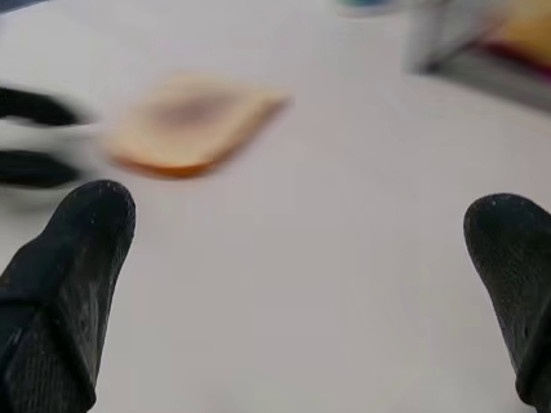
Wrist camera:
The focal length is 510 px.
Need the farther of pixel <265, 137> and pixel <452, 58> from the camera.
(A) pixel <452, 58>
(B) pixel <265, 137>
A

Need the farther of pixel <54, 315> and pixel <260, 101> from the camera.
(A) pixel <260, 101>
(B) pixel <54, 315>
A

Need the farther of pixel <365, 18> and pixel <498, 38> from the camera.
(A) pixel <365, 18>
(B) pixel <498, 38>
A

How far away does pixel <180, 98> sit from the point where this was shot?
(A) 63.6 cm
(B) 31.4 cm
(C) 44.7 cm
C

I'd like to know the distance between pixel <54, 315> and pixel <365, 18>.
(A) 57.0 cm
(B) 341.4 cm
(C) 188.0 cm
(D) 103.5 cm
A

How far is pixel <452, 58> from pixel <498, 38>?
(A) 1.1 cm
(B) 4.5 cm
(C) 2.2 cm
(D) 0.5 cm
B

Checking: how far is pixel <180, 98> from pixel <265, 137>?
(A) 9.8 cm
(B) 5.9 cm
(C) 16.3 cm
A

